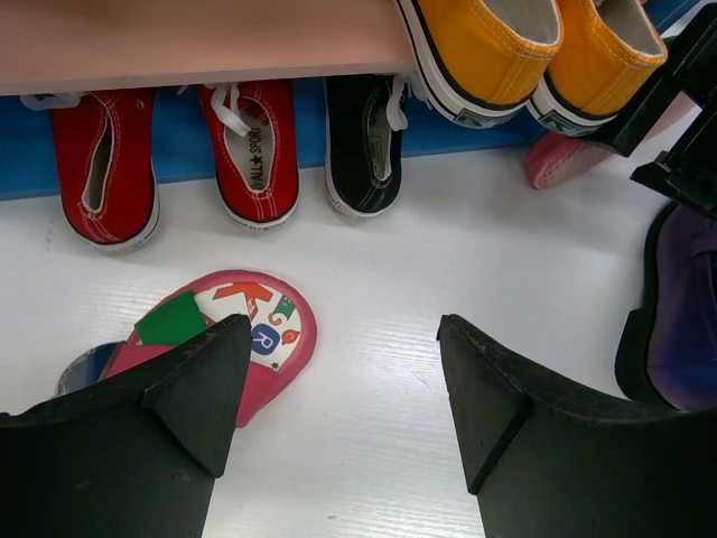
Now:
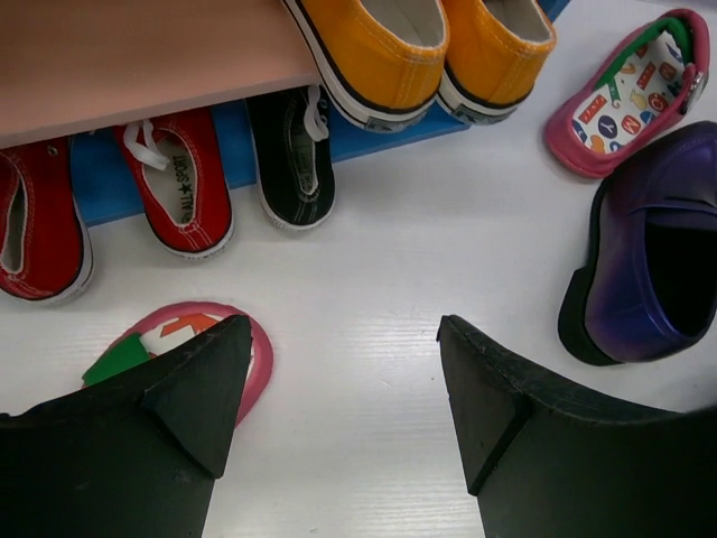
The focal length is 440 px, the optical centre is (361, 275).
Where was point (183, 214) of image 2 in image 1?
[252, 183]
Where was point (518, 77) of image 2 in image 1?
[619, 89]
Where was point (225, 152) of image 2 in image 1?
[298, 132]
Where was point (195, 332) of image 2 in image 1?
[247, 300]
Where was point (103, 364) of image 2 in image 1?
[157, 316]
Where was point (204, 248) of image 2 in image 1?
[268, 219]
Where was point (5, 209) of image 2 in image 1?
[91, 152]
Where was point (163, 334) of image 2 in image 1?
[216, 297]
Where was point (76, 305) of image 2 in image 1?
[136, 257]
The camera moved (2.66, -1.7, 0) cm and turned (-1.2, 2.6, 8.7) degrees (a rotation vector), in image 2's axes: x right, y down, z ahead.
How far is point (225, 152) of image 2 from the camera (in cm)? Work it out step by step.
In image 1: (298, 132)
Lens distortion: small
With the camera's turn undone = (298, 132) rotated by (1.2, -2.6, -8.7) degrees = (255, 133)
Disparity in x = 255 - 225 = 30 px
Pixels from centre = 255 - 361 = -106 px
Depth = (focal length * move right - pixels from centre * move ahead) / disparity = (440 * 2.66 - (-106) * 0) / 30 = (1170.4 - 0) / 30 = 1170.4 / 30 = 39.0 cm
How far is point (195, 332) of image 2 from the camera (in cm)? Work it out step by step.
In image 1: (247, 300)
Lens distortion: small
With the camera's turn undone = (247, 300) rotated by (1.2, -2.6, -8.7) degrees = (230, 310)
Disparity in x = 230 - 195 = 35 px
Pixels from centre = 230 - 361 = -131 px
Depth = (focal length * move right - pixels from centre * move ahead) / disparity = (440 * 2.66 - (-131) * 0) / 35 = (1170.4 - 0) / 35 = 1170.4 / 35 = 33.4 cm
